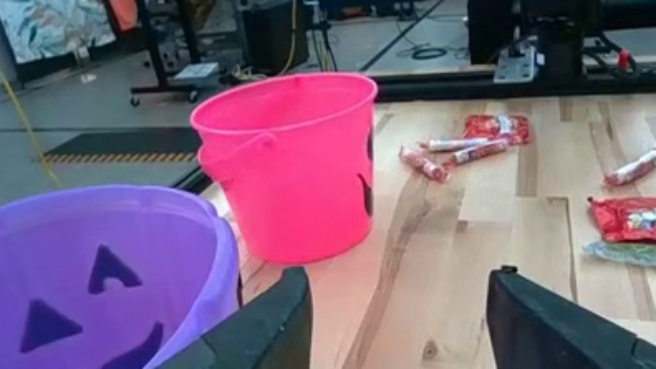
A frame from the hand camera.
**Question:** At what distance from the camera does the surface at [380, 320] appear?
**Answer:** 34.1 cm

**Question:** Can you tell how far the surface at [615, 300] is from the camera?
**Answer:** 32.1 cm

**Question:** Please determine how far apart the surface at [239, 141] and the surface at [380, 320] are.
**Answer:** 14.9 cm

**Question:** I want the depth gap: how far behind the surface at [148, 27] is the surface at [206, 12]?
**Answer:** 102.4 cm

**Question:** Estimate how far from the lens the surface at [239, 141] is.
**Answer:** 36.1 cm

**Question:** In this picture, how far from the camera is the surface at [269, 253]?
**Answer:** 42.1 cm

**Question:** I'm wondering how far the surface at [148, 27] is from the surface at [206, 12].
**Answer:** 114.2 cm

